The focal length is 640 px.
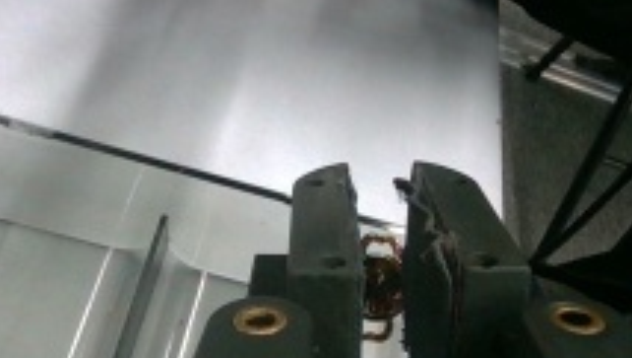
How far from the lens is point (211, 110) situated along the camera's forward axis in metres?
0.206

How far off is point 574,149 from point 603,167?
0.259ft

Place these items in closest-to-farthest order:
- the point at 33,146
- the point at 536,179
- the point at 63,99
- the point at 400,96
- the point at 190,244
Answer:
the point at 33,146 < the point at 190,244 < the point at 63,99 < the point at 400,96 < the point at 536,179

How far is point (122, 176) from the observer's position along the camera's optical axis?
142mm

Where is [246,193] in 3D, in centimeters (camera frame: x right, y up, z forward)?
(-1.5, -0.3, 14.0)

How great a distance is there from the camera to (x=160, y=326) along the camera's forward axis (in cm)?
16.4

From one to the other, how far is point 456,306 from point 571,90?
1.247m

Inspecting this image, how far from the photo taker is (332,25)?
24.0 centimetres

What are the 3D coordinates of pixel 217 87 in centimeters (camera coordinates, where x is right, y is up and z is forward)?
(-3.2, 3.0, 21.1)

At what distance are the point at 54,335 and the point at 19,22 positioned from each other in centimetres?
10.6

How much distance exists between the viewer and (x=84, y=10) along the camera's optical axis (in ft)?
0.707

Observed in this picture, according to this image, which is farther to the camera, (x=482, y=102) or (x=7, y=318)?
(x=482, y=102)

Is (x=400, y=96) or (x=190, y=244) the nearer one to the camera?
(x=190, y=244)

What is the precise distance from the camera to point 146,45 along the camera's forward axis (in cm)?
21.3

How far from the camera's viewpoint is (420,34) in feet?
0.820

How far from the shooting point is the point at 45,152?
14.0 centimetres

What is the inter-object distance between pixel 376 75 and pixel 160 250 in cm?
10.9

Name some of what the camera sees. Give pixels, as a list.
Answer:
- small copper-coloured coil (379, 288)
